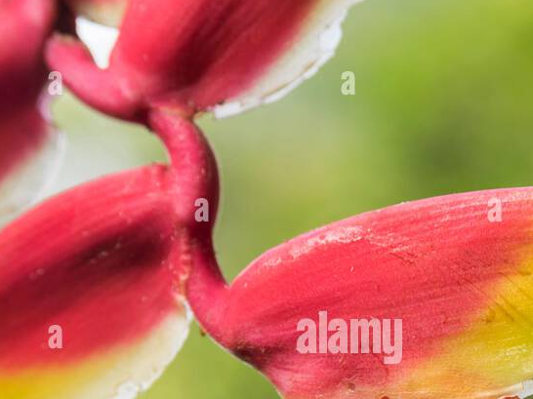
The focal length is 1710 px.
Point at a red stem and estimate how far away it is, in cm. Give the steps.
Location: (195, 212)
Endpoints: (175, 110), (221, 343)
Size in pixels = √((221 − 175)² + (343 − 110)²) = 237 px
Physical size ≈ 3.0 cm
Depth = focal length × physical size ÷ size in pixels = 1710 × 3.0 ÷ 237 = 21.6 cm
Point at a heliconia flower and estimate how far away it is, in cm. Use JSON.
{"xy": [302, 312], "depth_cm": 20.4}
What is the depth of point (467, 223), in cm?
20.2
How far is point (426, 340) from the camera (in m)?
0.20
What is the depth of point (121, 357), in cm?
21.9
